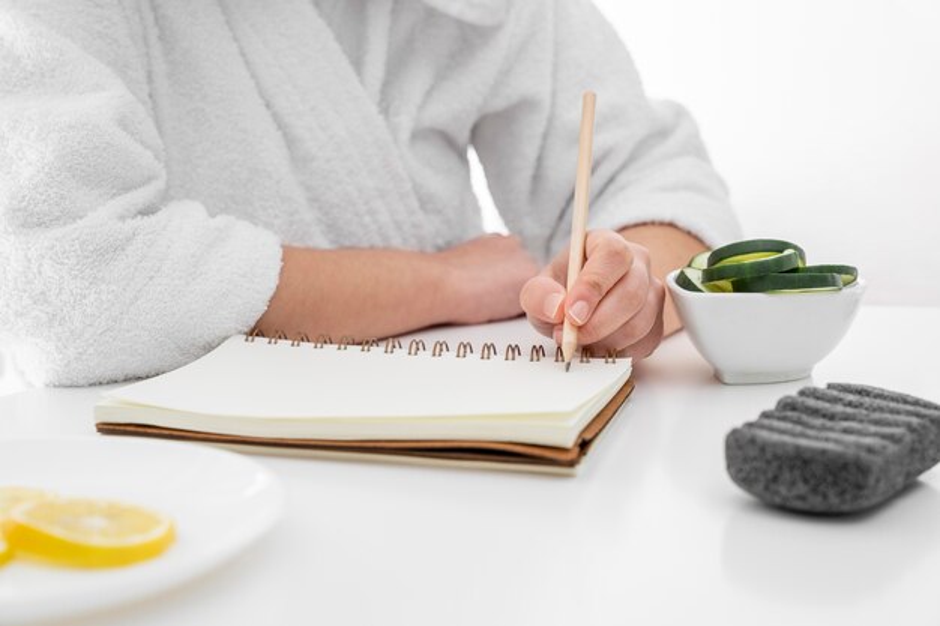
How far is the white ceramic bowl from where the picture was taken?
87.1 cm.
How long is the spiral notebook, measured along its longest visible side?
27.7 cm.
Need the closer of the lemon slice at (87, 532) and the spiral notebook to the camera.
The lemon slice.
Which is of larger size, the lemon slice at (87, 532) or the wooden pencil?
The wooden pencil.
